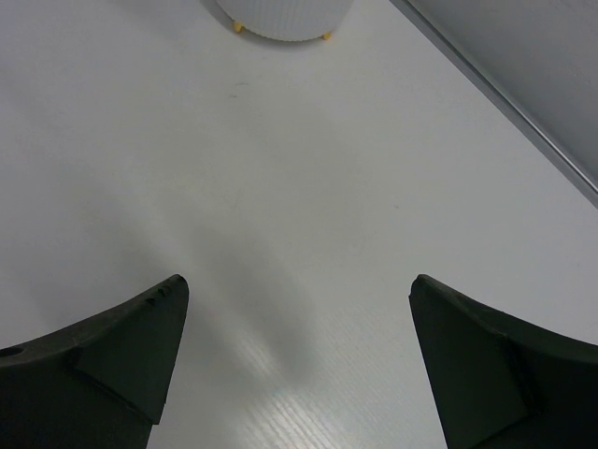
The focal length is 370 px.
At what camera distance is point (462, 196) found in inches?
13.76

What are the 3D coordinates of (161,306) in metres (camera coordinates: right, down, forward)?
(-0.047, 0.026, 0.120)

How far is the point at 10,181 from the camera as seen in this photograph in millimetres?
264

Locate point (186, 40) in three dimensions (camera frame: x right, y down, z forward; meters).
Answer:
(-0.108, -0.172, 0.337)

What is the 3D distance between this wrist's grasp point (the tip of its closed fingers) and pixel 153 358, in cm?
5.9

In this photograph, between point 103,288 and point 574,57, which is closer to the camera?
point 103,288

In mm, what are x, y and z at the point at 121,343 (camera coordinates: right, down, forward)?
(-47, 30, 94)

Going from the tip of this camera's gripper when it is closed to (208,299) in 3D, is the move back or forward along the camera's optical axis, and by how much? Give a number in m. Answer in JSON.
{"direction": "forward", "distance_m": 0.120}

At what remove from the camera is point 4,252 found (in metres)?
0.249

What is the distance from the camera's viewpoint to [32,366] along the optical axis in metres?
0.064

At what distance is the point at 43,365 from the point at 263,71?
32.7 centimetres

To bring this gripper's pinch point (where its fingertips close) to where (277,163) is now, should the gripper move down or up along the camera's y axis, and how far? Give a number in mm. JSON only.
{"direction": "up", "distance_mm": 78}

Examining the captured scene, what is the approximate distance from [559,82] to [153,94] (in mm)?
425

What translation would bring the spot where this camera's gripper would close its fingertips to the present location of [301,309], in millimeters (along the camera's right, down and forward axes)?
(0, 40, 133)

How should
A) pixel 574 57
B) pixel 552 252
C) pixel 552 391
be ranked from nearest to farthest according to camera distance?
1. pixel 552 391
2. pixel 552 252
3. pixel 574 57

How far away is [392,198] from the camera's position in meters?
0.331

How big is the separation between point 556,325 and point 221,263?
0.301m

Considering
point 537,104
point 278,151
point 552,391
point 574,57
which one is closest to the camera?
point 552,391

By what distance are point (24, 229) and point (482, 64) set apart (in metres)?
0.499

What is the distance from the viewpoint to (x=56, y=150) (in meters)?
0.278

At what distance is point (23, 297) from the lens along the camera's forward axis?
0.242m

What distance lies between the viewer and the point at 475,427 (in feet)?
0.310

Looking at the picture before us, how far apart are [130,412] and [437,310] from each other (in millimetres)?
96

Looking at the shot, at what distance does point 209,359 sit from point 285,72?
262mm

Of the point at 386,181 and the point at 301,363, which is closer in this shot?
the point at 301,363

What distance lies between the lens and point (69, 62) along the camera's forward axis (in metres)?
0.304
